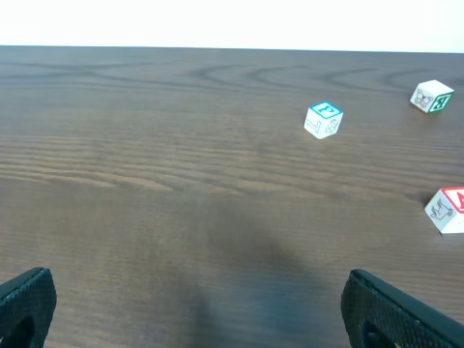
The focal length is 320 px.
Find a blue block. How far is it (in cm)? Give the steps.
Position in the image: (323, 120)
Edges: (313, 135), (332, 104)
Size in pixels = √((332 - 313)² + (135 - 104)²) = 36 px
Physical size ≈ 4.2 cm
Distance = focal length · physical size / size in pixels = 320 · 4.2 / 36 = 37.3 cm
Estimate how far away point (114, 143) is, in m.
0.389
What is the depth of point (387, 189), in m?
0.325
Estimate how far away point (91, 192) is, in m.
0.333
